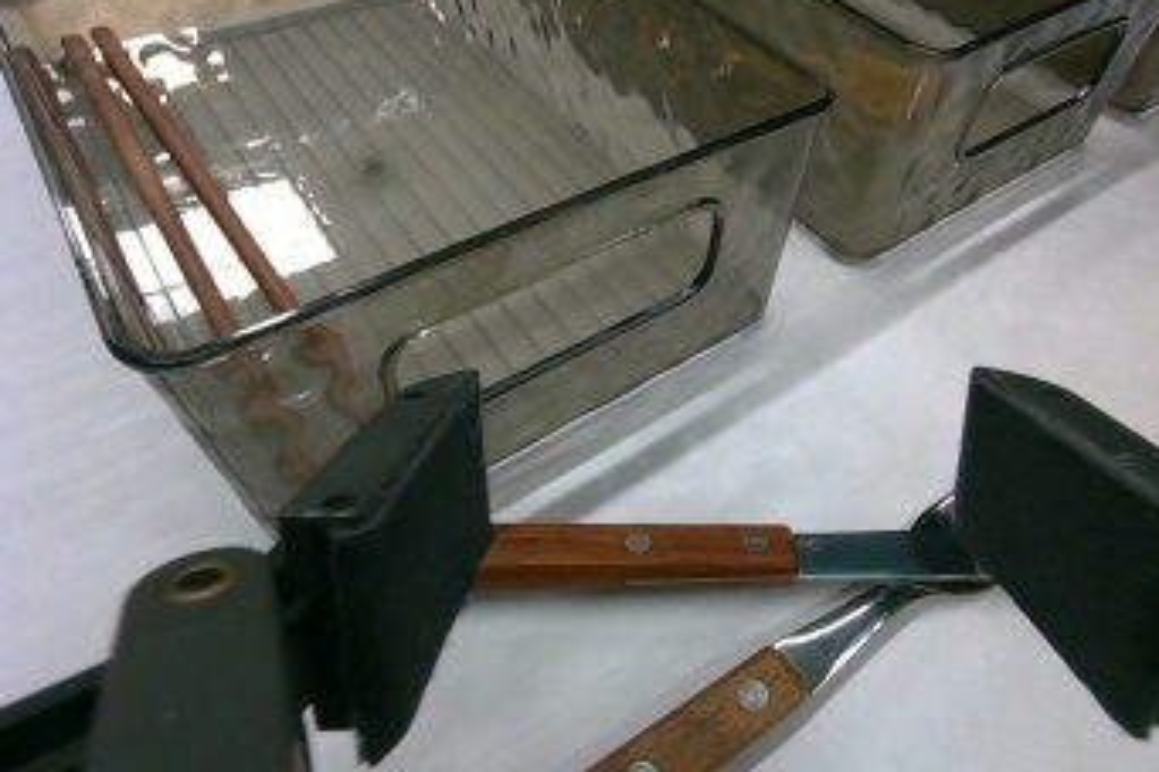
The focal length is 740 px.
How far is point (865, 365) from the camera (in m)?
0.224
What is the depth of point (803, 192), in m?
0.250
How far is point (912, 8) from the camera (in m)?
0.353
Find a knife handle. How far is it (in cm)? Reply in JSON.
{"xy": [582, 559], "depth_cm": 16.5}
